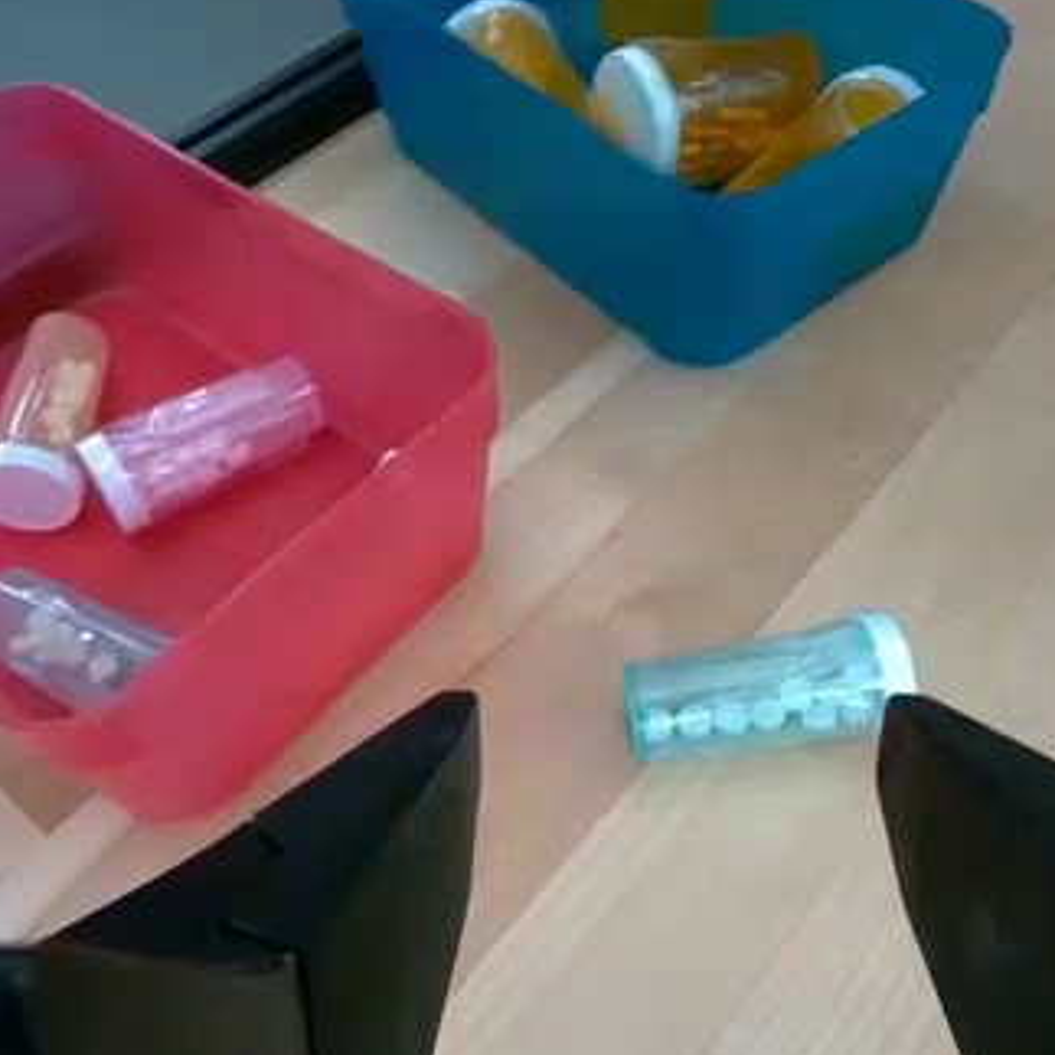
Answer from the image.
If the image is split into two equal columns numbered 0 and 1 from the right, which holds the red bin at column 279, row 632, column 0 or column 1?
column 1
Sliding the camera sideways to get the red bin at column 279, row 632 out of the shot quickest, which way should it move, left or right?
right
